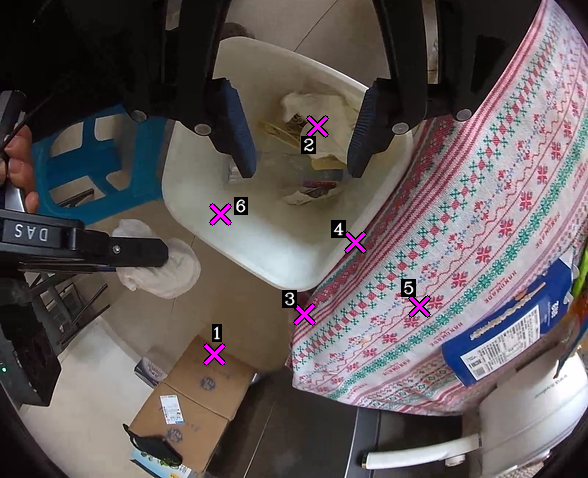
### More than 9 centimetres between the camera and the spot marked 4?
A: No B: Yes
B

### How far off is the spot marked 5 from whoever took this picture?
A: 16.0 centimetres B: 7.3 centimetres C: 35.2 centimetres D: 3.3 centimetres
A

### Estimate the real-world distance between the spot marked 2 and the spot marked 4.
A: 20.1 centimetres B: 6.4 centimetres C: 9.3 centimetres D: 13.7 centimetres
D

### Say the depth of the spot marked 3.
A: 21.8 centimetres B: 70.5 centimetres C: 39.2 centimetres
A

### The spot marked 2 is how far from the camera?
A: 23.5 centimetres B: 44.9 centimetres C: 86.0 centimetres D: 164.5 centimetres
A

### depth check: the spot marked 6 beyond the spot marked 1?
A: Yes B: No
B

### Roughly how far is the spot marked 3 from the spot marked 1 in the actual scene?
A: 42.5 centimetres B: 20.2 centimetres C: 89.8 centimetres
C

